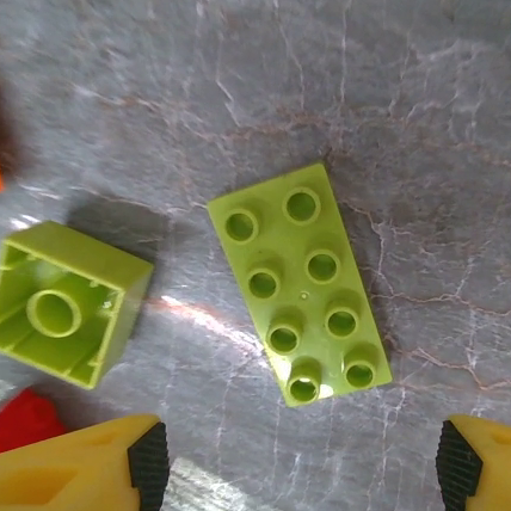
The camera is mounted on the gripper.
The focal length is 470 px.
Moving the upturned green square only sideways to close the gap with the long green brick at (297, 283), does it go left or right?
right
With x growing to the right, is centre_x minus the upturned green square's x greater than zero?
yes
